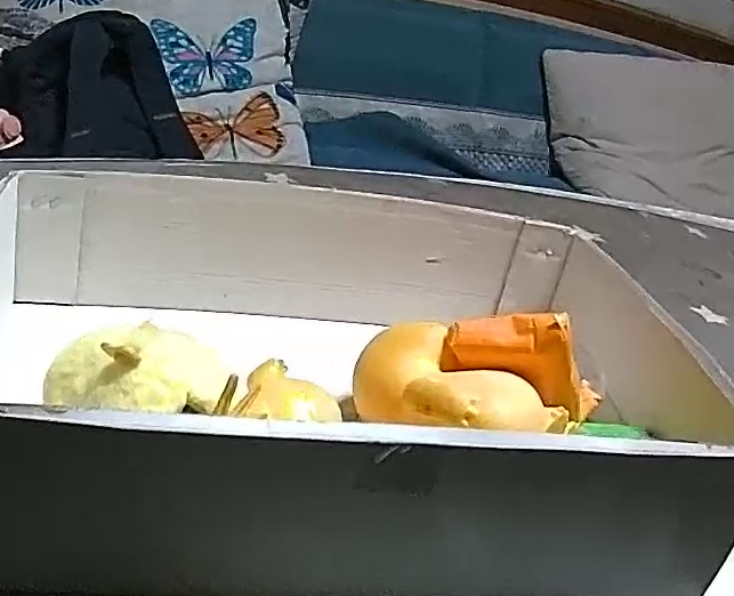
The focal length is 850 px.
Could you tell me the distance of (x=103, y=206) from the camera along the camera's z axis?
0.37m

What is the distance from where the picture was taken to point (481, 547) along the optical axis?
0.25m

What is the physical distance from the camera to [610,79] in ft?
6.75

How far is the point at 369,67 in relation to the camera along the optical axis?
196.3 cm

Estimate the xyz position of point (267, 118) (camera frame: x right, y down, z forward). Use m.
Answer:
(-0.182, -0.358, 1.653)

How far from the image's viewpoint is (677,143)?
2.08 meters

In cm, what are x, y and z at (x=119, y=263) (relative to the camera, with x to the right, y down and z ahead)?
(-11.3, -1.8, 38.3)

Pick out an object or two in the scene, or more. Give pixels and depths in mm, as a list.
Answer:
- orange block (510, 351): 315 mm
- pale yellow plush toy (128, 373): 250 mm
- dark cardboard box (328, 522): 234 mm
- yellow-orange toy (442, 385): 298 mm

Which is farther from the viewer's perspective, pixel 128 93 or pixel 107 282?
pixel 128 93

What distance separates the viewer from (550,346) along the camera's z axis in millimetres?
309

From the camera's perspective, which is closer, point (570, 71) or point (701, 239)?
point (701, 239)

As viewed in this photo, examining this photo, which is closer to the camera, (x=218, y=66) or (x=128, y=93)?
(x=128, y=93)

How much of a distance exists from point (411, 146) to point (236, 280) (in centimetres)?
159.1

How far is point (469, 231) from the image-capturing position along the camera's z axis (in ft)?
1.37

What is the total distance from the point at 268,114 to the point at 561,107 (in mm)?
815

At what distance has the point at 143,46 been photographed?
1356 mm

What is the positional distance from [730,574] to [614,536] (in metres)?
0.09

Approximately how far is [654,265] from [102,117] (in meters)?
0.95
